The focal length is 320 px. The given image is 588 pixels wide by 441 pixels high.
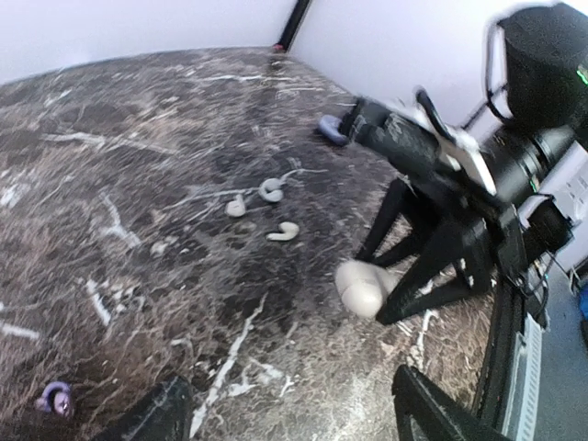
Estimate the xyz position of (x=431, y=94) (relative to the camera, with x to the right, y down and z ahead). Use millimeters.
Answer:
(344, -304, 654)

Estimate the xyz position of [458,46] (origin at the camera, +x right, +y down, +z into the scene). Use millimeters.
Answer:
(391, -398, 564)

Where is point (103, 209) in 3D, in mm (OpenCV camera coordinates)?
(-164, -11, 250)

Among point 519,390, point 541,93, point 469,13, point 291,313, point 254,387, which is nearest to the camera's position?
point 541,93

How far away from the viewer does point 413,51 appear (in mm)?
634

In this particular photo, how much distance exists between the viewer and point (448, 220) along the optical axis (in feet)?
0.54

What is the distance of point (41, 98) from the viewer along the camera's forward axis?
0.30m

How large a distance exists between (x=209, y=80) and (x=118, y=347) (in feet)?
1.44

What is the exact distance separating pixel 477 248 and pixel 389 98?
67.6cm

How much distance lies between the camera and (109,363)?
0.17 metres

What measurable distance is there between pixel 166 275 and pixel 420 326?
0.25 m

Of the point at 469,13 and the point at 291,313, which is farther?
the point at 469,13

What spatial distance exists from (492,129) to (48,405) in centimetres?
84.0

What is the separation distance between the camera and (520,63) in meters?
0.12

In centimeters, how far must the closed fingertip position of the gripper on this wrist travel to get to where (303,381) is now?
14.5

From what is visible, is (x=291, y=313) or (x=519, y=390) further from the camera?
(x=519, y=390)

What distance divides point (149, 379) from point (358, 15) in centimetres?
84.4

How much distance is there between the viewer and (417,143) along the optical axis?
0.14 m

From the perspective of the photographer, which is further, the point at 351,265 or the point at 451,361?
the point at 451,361

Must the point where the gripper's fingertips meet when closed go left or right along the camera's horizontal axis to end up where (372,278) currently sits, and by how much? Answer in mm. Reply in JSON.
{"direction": "right", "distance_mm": 54}

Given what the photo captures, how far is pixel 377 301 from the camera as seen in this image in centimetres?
19.0

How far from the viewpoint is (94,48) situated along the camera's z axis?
0.41m

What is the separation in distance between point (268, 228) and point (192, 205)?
78mm

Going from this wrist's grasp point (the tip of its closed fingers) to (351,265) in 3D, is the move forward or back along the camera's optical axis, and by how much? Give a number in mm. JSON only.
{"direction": "forward", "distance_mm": 119}

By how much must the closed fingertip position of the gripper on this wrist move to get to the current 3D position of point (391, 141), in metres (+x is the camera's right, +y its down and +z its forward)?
(0.047, -0.092, 0.048)

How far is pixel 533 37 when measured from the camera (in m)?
0.11

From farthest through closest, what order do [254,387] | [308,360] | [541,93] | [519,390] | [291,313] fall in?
[519,390]
[291,313]
[308,360]
[254,387]
[541,93]
